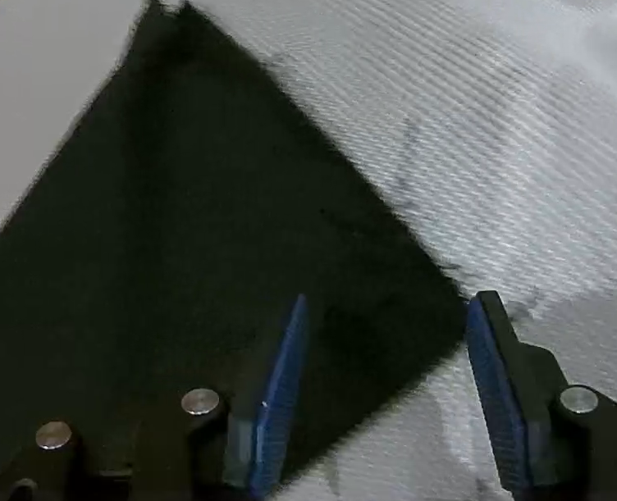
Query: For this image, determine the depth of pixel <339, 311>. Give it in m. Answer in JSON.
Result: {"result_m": 0.154}
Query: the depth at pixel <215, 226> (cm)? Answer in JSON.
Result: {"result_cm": 18.0}
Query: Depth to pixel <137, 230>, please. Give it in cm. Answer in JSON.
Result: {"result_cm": 19.7}
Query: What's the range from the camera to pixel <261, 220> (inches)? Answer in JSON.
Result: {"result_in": 6.8}
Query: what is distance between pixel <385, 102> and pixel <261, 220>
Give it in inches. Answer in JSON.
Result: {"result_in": 2.3}
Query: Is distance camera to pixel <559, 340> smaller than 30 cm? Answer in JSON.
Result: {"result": true}
